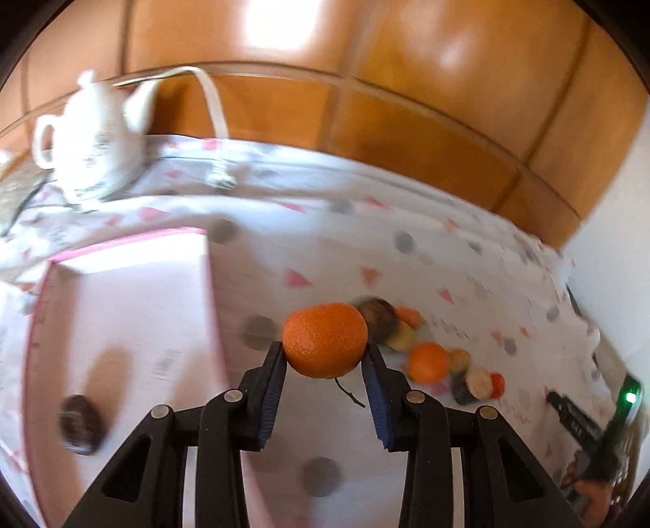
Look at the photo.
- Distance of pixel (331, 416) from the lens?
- 0.164 metres
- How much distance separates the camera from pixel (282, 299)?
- 0.215 metres
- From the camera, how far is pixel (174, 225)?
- 0.217 metres
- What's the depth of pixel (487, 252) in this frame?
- 0.341 metres
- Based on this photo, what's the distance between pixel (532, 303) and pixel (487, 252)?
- 0.118 metres
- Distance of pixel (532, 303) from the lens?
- 0.299 metres
